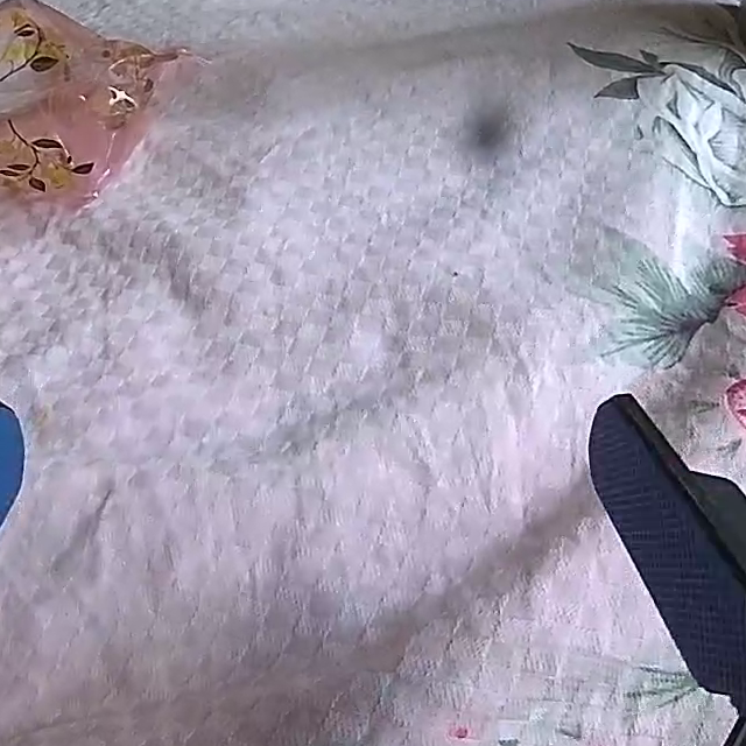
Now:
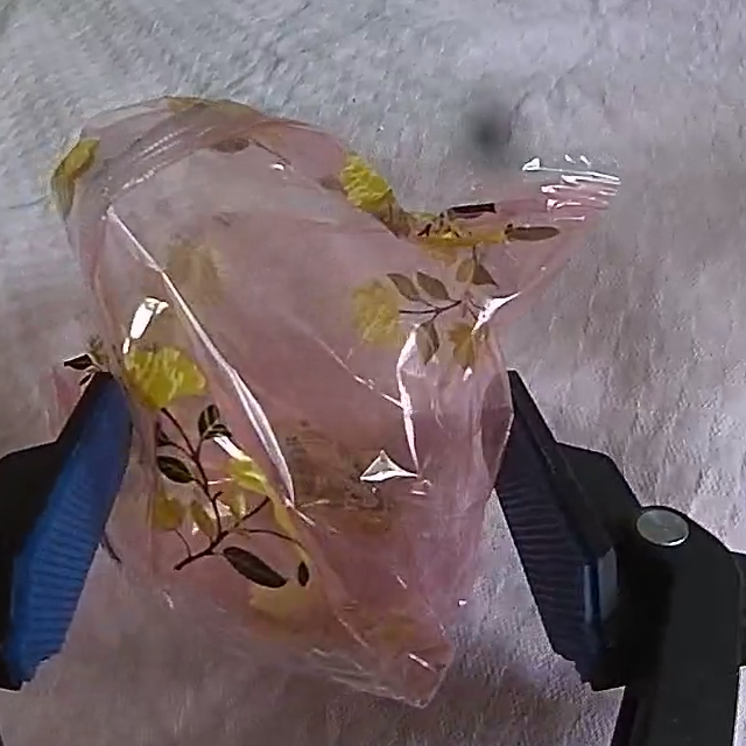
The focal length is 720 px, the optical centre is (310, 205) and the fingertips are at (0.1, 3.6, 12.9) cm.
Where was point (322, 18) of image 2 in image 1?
out of view
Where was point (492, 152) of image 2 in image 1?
[204, 41]
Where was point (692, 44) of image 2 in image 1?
out of view
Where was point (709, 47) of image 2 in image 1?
out of view
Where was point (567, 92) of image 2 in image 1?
[259, 16]
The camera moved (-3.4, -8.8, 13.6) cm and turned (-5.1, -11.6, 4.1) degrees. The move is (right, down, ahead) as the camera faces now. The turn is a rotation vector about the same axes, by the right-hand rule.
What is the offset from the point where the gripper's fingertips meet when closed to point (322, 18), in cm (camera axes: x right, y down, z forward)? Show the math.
Same point in image 1: out of view, so can't triangulate
Estimated depth ≈ 25.4 cm
Right of the camera ≈ 0.4 cm
Down from the camera ≈ -6.8 cm
Offset = (right, down, depth) − fingertips = (0.4, -6.8, 25.4) − (0.1, 3.6, 12.9) = (0.3, -10.4, 12.5) cm
Between the fingers? no
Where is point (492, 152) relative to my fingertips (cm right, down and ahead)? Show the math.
Same point in image 1: (204, 41)
Lens distortion: small
Corrected for the turn = (204, 41) rotated by (5.1, 11.6, -4.1) degrees = (336, -23)
Shift in y = -23 − 152 = -175 px
Pixels from centre = -23 − 205 = -228 px
Depth = (focal length × move down − pixels from centre × move ahead) ÷ shift = (720 × (-8.8) − (-228) × 13.6) ÷ (-175) = (-6336 − (-3100.8)) ÷ (-175) = -3235.2 ÷ (-175) = 18.5 cm
Right of the camera = (x − centre x) × depth ÷ focal length = (492 − 310) × 18.5 ÷ 720 = 4.7 cm
Down from the camera = (y − centre y) × depth ÷ focal length = (152 − 205) × 18.5 ÷ 720 = -1.4 cm
Offset = (right, down, depth) − fingertips = (4.7, -1.4, 18.5) − (0.1, 3.6, 12.9) = (4.6, -5.0, 5.6) cm
Between the fingers? no
